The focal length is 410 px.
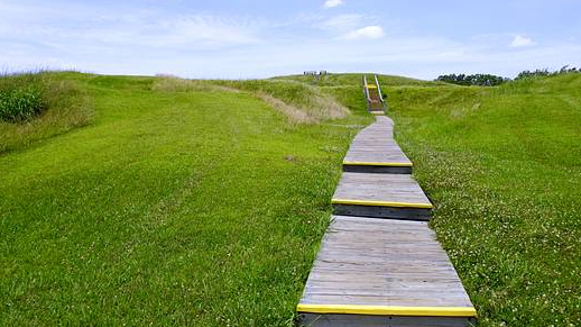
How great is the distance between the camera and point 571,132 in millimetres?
15177

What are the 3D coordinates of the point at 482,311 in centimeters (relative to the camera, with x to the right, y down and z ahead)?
(248, 190, 511)

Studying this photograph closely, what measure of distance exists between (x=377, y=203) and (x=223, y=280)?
3557 mm

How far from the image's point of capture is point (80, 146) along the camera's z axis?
14.0 metres

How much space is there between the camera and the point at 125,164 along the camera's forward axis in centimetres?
1169

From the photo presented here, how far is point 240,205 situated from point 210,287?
10.1 ft

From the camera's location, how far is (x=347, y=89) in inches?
1620

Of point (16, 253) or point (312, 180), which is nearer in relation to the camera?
point (16, 253)

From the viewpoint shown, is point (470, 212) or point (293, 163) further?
point (293, 163)

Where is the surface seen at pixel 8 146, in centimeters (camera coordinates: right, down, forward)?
(-969, -61, 1498)

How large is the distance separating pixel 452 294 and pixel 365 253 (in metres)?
1.61

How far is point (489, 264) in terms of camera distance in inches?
244

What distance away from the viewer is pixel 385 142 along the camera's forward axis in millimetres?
15644

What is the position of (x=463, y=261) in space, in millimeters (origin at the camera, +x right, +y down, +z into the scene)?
(2767, 1554, 6330)

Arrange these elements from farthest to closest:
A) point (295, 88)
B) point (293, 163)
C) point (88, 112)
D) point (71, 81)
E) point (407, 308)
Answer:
point (295, 88) > point (71, 81) > point (88, 112) > point (293, 163) > point (407, 308)

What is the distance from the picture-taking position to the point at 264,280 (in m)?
5.99

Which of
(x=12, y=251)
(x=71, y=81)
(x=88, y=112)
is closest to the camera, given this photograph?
(x=12, y=251)

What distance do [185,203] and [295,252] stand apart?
3525 mm

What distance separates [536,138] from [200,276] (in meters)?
14.0

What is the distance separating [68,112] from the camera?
19274 millimetres

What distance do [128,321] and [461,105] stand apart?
29.6 metres

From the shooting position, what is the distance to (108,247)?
745 centimetres
